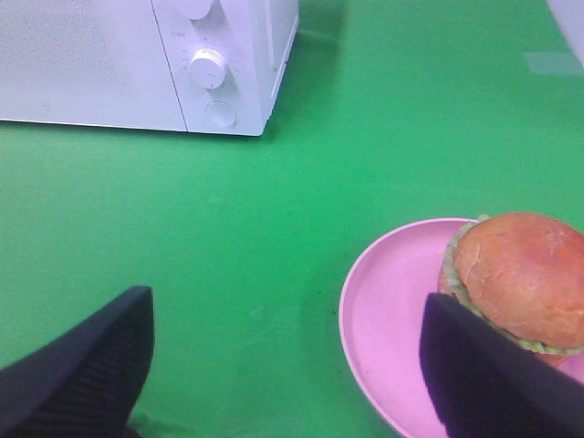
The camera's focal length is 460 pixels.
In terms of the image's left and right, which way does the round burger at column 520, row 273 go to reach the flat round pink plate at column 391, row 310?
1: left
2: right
1: left
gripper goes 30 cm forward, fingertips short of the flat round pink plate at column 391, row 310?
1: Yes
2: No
2: No
